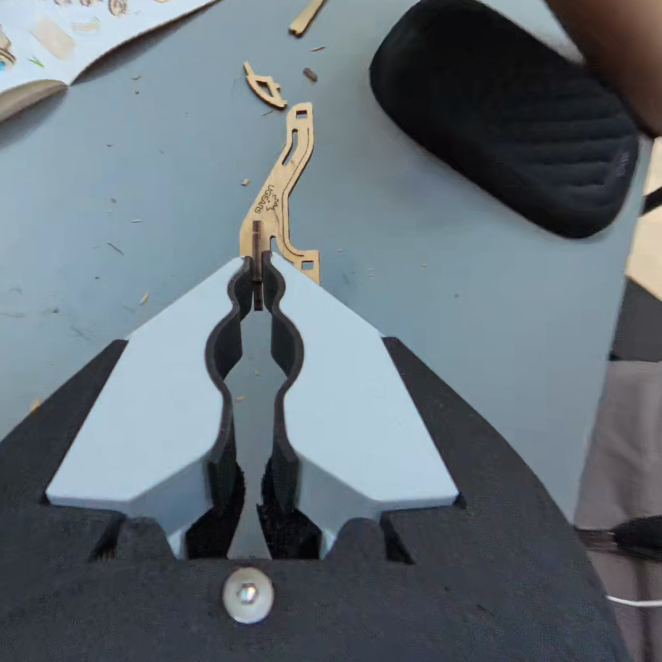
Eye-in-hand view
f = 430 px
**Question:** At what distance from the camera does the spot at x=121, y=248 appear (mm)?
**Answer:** That's 185 mm.

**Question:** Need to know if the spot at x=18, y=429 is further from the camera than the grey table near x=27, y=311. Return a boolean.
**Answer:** false

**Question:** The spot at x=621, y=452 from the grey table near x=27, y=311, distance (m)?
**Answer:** Straight line: 0.321 m.

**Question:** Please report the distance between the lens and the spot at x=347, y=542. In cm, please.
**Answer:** That's 6.2 cm.

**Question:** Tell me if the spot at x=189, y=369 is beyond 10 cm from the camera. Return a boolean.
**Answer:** false

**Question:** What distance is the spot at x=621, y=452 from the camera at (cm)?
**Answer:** Depth: 28.0 cm.

